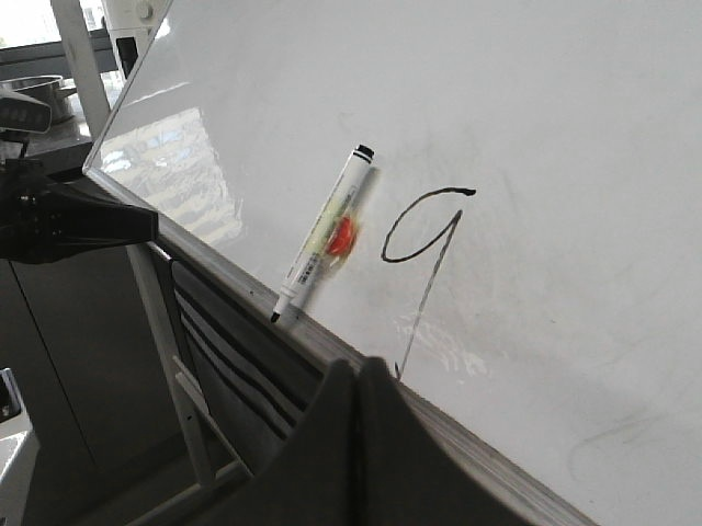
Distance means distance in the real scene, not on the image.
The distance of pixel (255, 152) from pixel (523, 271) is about 31 cm.
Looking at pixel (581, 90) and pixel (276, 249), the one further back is pixel (276, 249).
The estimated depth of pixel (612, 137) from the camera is 27 cm.
